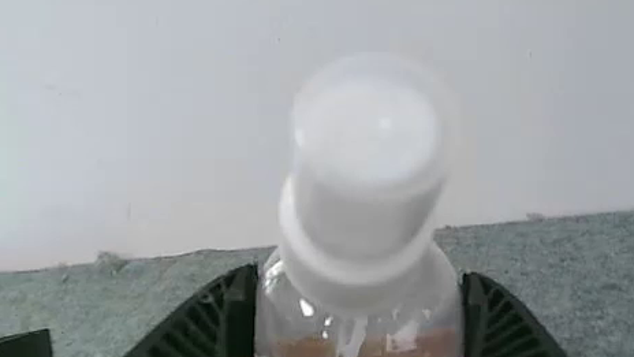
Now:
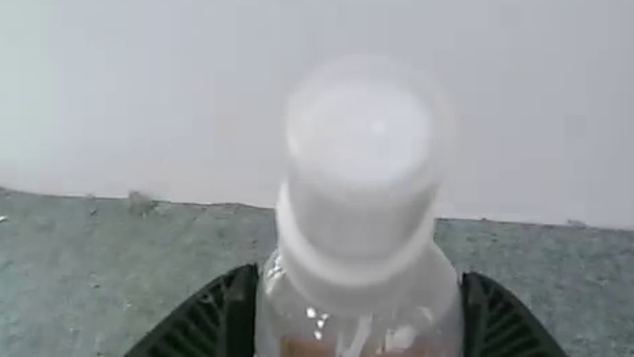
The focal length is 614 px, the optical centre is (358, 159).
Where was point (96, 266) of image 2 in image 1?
[67, 326]
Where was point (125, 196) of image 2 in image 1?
[94, 260]
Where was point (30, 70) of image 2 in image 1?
out of view
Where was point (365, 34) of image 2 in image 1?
[307, 61]
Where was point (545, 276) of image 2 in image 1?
[510, 266]
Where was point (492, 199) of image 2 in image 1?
[452, 204]
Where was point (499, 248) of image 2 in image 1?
[464, 249]
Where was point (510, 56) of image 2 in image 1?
[444, 61]
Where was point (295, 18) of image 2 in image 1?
[240, 55]
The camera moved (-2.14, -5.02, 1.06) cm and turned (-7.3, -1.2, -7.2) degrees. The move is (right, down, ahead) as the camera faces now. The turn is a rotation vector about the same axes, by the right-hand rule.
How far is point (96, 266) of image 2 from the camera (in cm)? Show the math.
Match in image 1: (67, 326)
Lens distortion: small
Corrected for the turn = (67, 326) rotated by (7.3, 1.2, 7.2) degrees = (76, 208)
Shift in y = 208 − 266 = -58 px
Pixels from centre = 208 − 159 = 49 px
Depth = (focal length × move down − pixels from centre × move ahead) ÷ shift = (614 × (-5.02) − 49 × 1.06) ÷ (-58) = (-3082.28 − 51.94) ÷ (-58) = -3134.22 ÷ (-58) = 54.0 cm
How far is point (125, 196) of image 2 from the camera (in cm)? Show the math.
Match in image 1: (94, 260)
Lens distortion: small
Corrected for the turn = (94, 260) rotated by (7.3, 1.2, 7.2) degrees = (106, 148)
Shift in y = 148 − 196 = -48 px
Pixels from centre = 148 − 159 = -11 px
Depth = (focal length × move down − pixels from centre × move ahead) ÷ shift = (614 × (-5.02) − (-11) × 1.06) ÷ (-48) = (-3082.28 − (-11.66)) ÷ (-48) = -3070.62 ÷ (-48) = 64.0 cm
